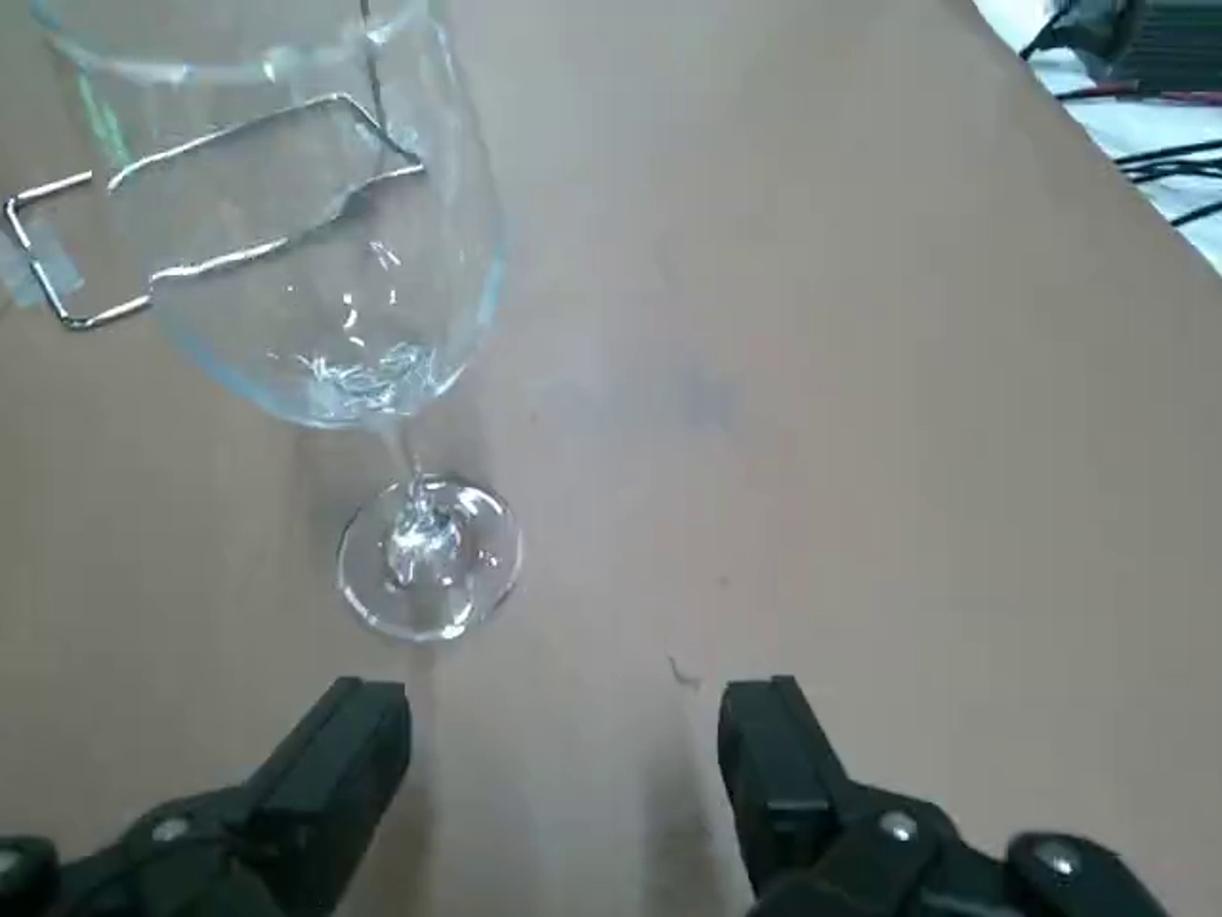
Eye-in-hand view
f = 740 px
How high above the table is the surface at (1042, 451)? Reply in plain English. Its height is 0.0 cm.
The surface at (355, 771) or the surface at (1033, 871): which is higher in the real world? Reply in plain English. The surface at (1033, 871) is higher.
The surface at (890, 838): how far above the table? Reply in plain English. It's 15.0 cm up.
